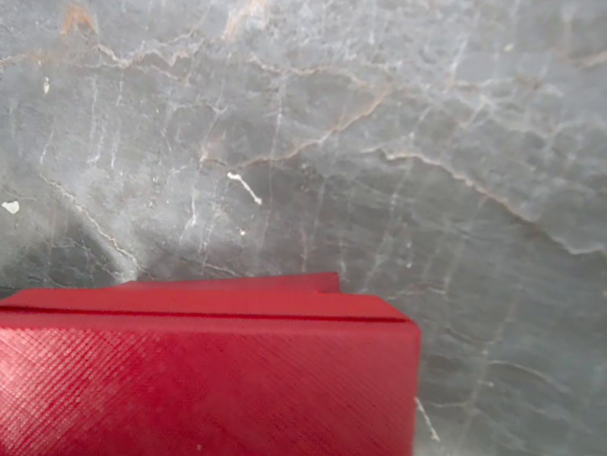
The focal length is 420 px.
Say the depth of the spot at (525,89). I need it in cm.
12.8 cm

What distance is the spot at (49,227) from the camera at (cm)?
16.4 cm

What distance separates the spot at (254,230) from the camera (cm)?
14.4 cm

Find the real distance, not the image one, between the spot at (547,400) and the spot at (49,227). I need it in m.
0.181 m

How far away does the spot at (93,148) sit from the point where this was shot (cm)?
15.8 cm

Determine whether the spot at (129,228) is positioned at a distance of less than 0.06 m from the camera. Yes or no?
No

